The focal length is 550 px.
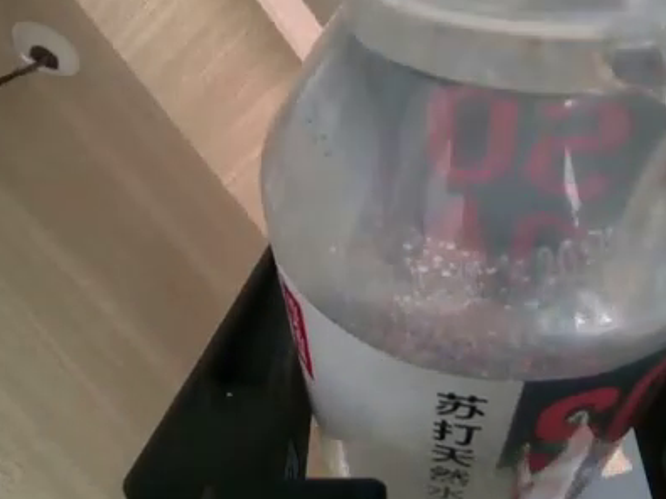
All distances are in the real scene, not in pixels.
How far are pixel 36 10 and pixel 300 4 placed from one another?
31.4cm

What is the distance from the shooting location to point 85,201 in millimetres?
491

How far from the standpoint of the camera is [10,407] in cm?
38.8

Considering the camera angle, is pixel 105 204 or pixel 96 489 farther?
pixel 105 204

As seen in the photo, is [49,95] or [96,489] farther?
[49,95]

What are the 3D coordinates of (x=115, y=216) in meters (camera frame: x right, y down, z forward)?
(-0.185, -0.029, 0.505)

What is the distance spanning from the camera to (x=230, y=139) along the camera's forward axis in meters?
0.566

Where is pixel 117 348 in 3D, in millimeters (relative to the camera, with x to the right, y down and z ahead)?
(-166, 77, 456)

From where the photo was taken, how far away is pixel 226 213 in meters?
0.601

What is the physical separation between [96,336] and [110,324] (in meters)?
0.015

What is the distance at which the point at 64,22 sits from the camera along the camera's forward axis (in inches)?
21.94

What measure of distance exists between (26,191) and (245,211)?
0.208 metres

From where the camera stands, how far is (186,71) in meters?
0.552

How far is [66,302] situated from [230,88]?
0.790 ft

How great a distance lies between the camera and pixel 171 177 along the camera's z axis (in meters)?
0.567

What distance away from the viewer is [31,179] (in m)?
0.465
